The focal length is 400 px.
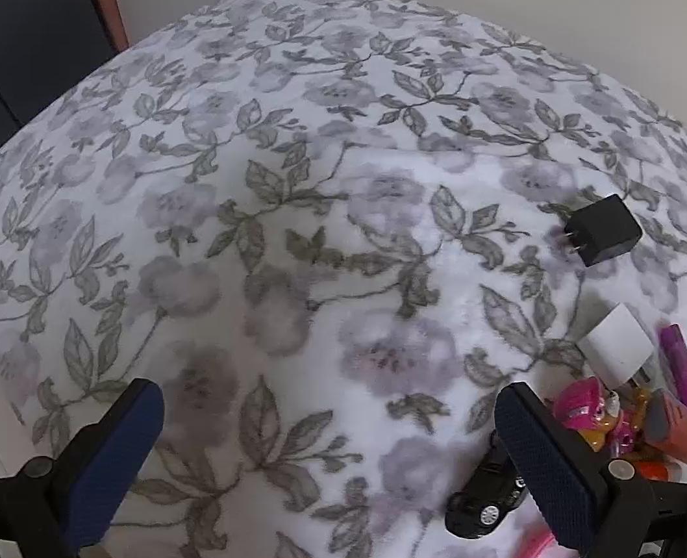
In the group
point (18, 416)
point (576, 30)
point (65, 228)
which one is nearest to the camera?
point (18, 416)

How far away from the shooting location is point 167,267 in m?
0.27

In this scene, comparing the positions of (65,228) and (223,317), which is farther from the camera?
(65,228)

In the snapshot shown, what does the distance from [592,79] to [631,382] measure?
1.274ft

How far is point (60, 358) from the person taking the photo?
235mm

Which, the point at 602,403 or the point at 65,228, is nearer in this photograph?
the point at 602,403

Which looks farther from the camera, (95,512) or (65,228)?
(65,228)

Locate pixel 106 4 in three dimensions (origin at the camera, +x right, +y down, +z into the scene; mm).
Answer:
(-817, -955, 963)

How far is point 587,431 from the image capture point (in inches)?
7.01

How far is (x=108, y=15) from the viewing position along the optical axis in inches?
39.31

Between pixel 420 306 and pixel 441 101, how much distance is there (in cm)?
22.2

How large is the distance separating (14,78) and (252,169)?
115.6cm

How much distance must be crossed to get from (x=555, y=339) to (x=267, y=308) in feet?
0.62

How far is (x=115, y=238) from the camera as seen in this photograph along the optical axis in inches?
11.29

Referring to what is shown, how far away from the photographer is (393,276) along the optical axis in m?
0.26

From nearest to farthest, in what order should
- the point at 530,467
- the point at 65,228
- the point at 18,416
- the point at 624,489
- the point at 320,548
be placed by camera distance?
1. the point at 624,489
2. the point at 530,467
3. the point at 320,548
4. the point at 18,416
5. the point at 65,228

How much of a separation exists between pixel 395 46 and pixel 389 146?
18.6 cm

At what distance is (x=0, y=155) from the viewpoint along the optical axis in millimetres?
367

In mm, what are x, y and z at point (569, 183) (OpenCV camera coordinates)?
(192, -79, 294)

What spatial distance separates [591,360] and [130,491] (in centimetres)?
29.9

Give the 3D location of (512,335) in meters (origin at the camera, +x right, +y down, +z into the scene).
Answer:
(0.108, 0.036, 0.238)

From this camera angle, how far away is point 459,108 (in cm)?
35.0

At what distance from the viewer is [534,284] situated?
255mm
